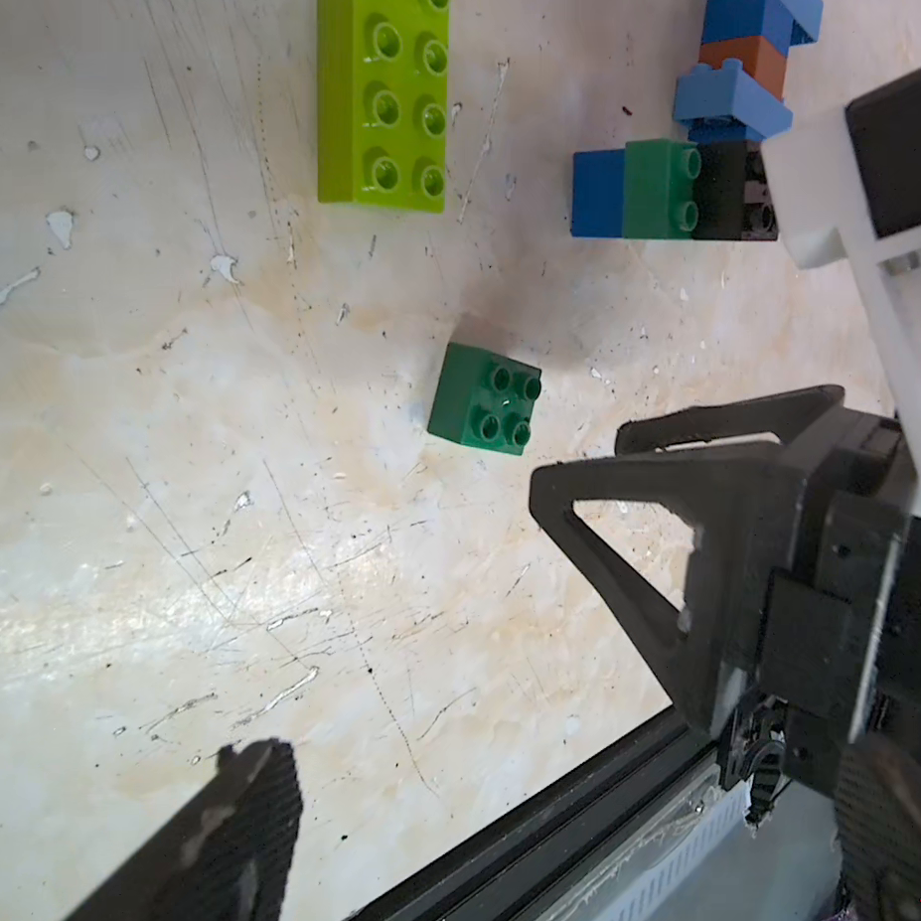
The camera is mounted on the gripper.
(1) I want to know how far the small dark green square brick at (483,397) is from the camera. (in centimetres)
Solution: 22.9 centimetres
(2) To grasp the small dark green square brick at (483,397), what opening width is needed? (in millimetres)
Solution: 35 millimetres
